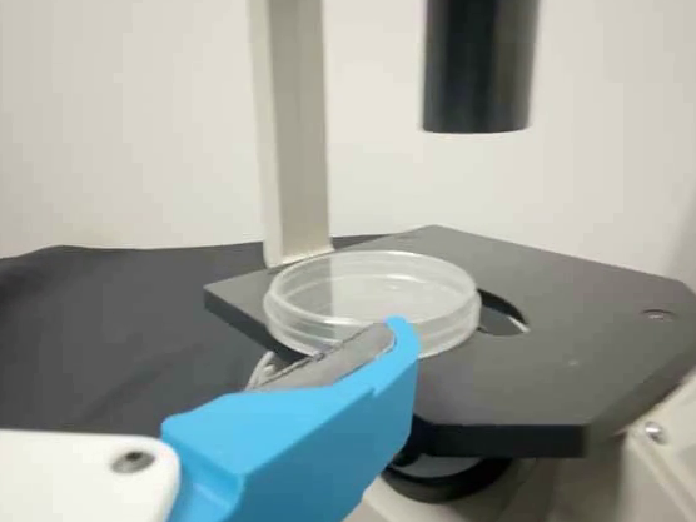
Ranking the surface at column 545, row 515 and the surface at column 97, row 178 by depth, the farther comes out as the surface at column 97, row 178.
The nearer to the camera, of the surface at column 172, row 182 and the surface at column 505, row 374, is the surface at column 505, row 374.
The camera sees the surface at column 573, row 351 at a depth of 216 millimeters.
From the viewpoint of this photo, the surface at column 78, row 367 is 627 millimeters away.
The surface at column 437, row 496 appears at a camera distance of 256 millimeters.
